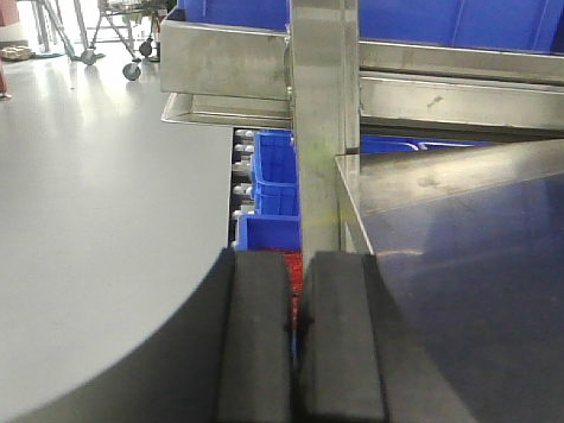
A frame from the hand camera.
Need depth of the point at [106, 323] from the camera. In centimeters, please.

around 146.7 cm

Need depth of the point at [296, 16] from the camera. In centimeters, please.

around 52.0 cm

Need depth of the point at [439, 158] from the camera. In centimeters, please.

around 56.0 cm

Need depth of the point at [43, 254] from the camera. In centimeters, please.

around 177.5 cm

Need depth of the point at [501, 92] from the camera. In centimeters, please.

around 58.8 cm

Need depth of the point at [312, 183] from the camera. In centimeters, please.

around 59.7 cm

